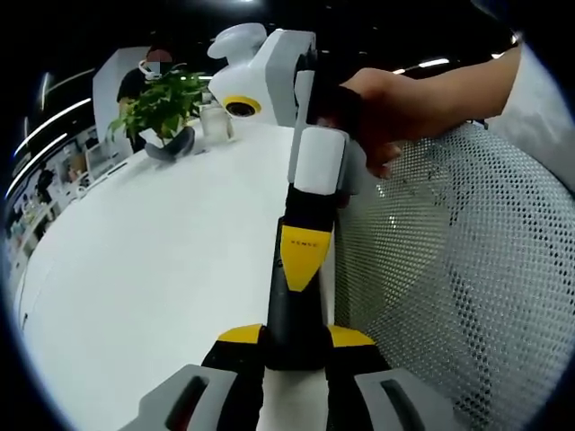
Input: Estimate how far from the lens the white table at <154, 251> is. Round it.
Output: about 18 centimetres
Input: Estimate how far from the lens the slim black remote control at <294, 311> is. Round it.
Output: about 12 centimetres
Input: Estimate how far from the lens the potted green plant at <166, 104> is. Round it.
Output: about 37 centimetres
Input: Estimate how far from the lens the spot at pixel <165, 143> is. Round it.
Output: about 47 centimetres
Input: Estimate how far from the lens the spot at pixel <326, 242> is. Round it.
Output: about 11 centimetres
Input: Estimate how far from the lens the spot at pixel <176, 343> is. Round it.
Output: about 11 centimetres
